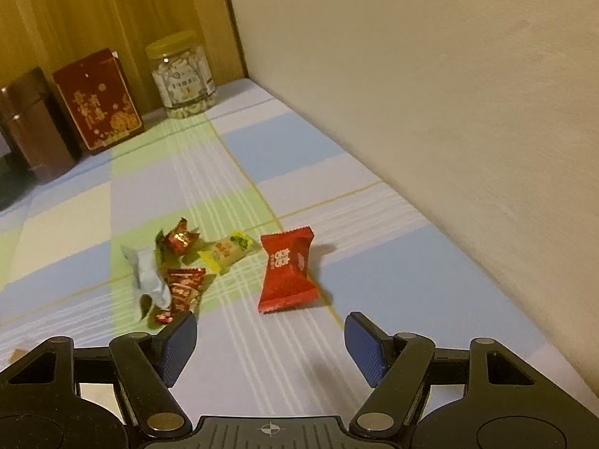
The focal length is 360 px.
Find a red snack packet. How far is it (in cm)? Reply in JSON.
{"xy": [286, 269], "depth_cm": 26.5}
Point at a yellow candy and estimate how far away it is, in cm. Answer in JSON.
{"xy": [229, 252], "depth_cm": 31.3}
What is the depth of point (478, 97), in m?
0.193
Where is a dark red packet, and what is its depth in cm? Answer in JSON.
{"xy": [183, 290], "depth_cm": 28.7}
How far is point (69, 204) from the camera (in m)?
0.473
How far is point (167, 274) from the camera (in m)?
0.297
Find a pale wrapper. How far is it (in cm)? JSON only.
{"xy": [149, 275], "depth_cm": 29.4}
